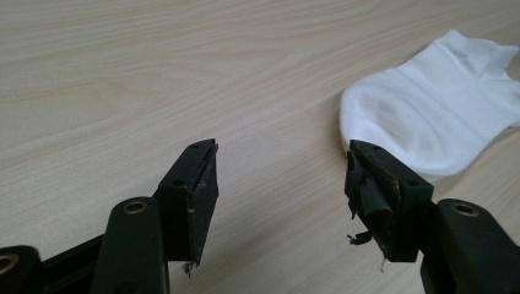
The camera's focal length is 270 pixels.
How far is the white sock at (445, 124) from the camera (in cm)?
20.2
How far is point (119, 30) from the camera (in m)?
0.183
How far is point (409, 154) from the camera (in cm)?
15.7
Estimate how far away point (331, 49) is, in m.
0.213
